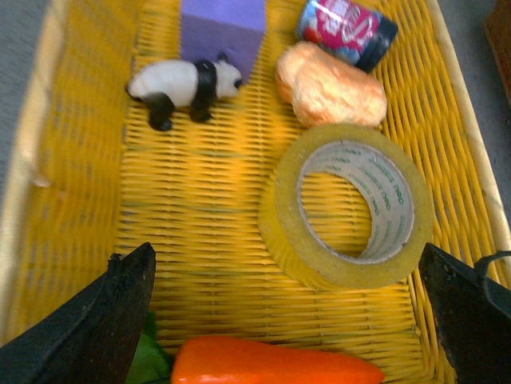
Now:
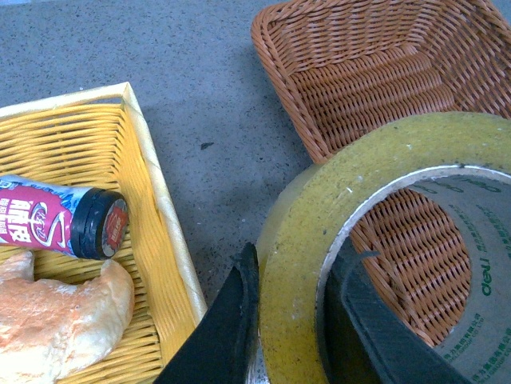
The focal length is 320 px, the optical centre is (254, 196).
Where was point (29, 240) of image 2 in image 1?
[335, 32]
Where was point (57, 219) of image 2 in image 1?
[367, 21]
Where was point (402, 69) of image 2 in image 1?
out of view
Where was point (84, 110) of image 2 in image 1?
out of view
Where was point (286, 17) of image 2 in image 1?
out of view
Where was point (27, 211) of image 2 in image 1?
[346, 9]
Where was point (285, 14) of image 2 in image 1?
out of view
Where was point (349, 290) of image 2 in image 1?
on the gripper
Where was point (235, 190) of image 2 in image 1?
hidden
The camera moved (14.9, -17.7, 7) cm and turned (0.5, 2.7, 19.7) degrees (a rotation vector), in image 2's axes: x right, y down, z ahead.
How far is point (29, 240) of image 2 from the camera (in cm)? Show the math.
Same point in image 1: (335, 32)
Lens distortion: small
With the camera's turn undone = (335, 32) rotated by (-0.5, -2.7, -19.7) degrees = (260, 22)
Parallax in x = 260 - 29 = 231 px
Pixels from centre = 260 - 254 = 6 px
Depth = (focal length * move right - pixels from centre * move ahead) / parallax = (320 * 14.9 - 6 * 7) / 231 = (4768 - 42) / 231 = 4726 / 231 = 20.5 cm
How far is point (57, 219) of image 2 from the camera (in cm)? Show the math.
Same point in image 1: (367, 21)
Lens distortion: small
With the camera's turn undone = (367, 21) rotated by (-0.5, -2.7, -19.7) degrees = (286, 2)
Parallax in x = 286 - 57 = 229 px
Pixels from centre = 286 - 254 = 32 px
Depth = (focal length * move right - pixels from centre * move ahead) / parallax = (320 * 14.9 - 32 * 7) / 229 = (4768 - 224) / 229 = 4544 / 229 = 19.8 cm
